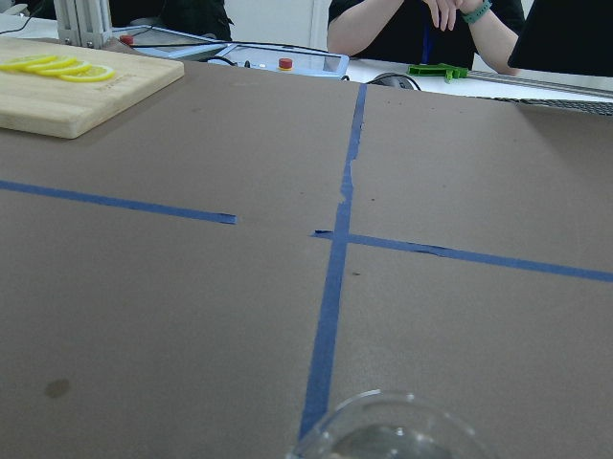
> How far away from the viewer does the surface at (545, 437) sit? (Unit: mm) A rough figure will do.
approximately 184 mm
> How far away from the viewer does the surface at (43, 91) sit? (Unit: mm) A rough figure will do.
approximately 426 mm
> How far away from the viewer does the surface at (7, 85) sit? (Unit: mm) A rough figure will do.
approximately 431 mm
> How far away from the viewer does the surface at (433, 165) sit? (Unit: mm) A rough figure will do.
approximately 411 mm
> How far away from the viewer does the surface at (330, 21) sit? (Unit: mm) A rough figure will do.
approximately 1218 mm
